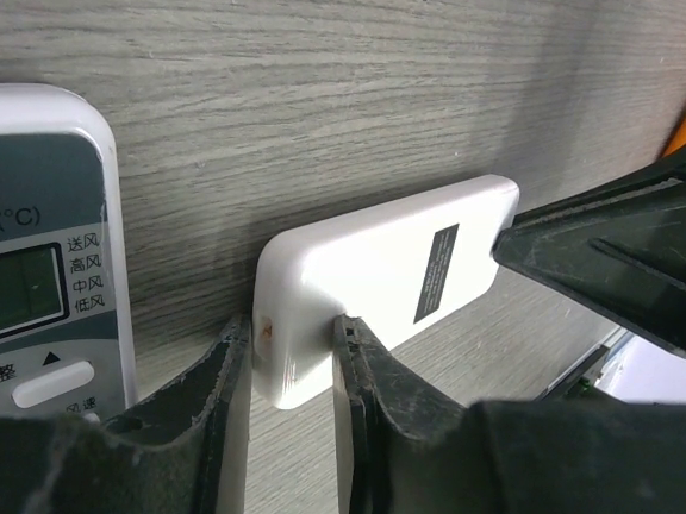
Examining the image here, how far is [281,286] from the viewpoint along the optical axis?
0.129 meters

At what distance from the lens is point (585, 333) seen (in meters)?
0.517

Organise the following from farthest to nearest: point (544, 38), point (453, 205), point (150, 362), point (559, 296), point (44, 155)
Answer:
point (559, 296)
point (544, 38)
point (453, 205)
point (150, 362)
point (44, 155)

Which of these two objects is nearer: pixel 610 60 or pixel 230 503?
pixel 230 503

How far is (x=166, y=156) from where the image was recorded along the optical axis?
110 millimetres

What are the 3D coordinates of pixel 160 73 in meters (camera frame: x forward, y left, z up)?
(0.101, 0.037, 0.037)

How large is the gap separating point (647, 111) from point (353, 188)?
28.8 cm

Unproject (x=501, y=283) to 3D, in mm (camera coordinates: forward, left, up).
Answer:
(291, -87, -15)

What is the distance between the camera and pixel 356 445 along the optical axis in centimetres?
8.7

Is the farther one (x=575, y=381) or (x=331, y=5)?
(x=575, y=381)

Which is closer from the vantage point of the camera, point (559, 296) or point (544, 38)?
point (544, 38)

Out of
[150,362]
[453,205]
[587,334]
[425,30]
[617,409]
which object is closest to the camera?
[617,409]

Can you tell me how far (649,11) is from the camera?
0.929 feet

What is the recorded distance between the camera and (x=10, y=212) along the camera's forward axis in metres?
0.076

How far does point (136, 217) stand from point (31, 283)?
0.103 feet

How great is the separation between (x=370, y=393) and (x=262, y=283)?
0.179 ft

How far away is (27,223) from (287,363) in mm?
78

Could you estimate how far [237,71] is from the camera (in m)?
0.114

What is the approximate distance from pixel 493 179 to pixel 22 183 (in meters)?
0.176

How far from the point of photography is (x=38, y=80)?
8.6 centimetres

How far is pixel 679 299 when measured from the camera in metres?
0.204

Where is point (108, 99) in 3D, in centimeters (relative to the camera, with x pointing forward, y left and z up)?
(9.6, 4.5, 3.0)

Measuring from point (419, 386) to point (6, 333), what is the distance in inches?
2.81
